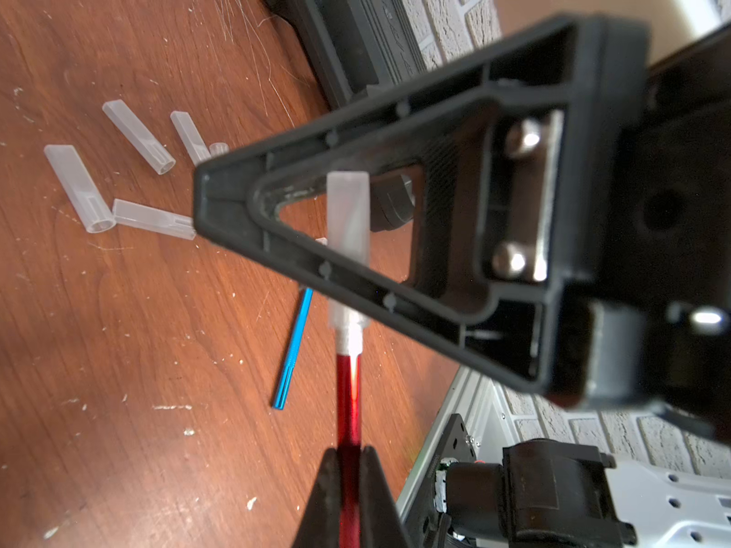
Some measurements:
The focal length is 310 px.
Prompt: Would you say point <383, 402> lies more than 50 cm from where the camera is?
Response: no

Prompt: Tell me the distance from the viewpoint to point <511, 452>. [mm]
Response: Depth: 287 mm.

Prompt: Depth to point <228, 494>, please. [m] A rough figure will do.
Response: Close to 0.17 m.

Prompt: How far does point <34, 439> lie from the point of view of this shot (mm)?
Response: I'd say 115 mm.

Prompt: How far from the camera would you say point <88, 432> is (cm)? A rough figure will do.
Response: Close to 13 cm.

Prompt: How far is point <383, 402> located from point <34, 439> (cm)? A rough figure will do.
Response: About 25 cm, straight-line.

